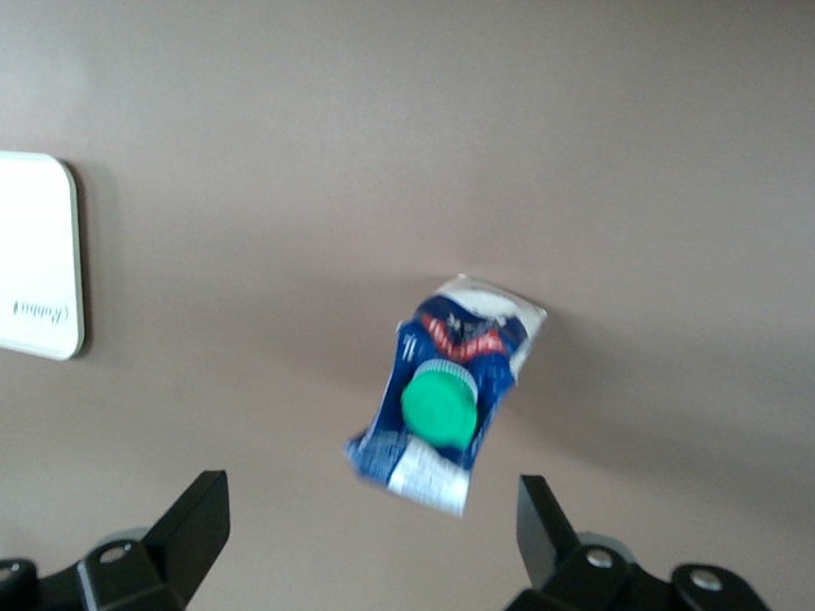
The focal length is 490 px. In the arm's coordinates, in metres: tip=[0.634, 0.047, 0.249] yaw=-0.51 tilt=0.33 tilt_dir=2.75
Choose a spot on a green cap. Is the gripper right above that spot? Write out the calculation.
Green cap: pixel (439, 413)
Where the gripper would land: (430, 418)
Gap right in the picture ≈ 0.004 m
Gap up in the picture ≈ 0.003 m
Picture right, in the arm's axes = (cos(yaw), sin(yaw)) = (cos(-0.51), sin(-0.51)) = (0.873, -0.488)
Picture up, in the arm's axes = (-sin(yaw), cos(yaw)) = (0.488, 0.873)
Move = gap right * picture right + gap up * picture up = 0.004 * (0.873, -0.488) + 0.003 * (0.488, 0.873) = (0.005, 0.001) m
Goal = tip + move = (0.634, 0.047) + (0.005, 0.001) = (0.639, 0.048) m
Length of the move = sqrt(0.005^2 + 0.001^2) = 0.005 m
Lined up (within 0.02 m)? 0.005 < 0.02, so yes
